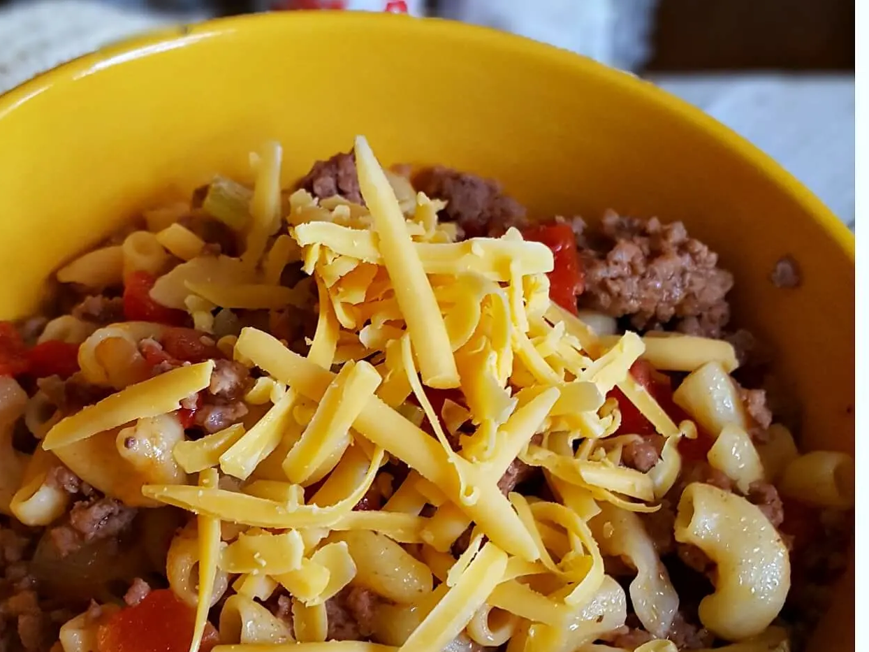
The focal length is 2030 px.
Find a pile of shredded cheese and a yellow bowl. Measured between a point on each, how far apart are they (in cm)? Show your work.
Pile of shredded cheese: pixel (385, 418), depth ≈ 30.3 cm
Yellow bowl: pixel (186, 138), depth ≈ 36.1 cm
Offset in the image plane ≈ 5.9 cm
Depth offset = 36.1 − 30.3 = 5.8 cm
Total distance = √(offset in the image plane² + depth offset²) = √(5.9² + 5.8²) = 8.3 cm
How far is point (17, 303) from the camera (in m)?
0.355
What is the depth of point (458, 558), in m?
0.308
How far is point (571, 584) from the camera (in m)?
0.306
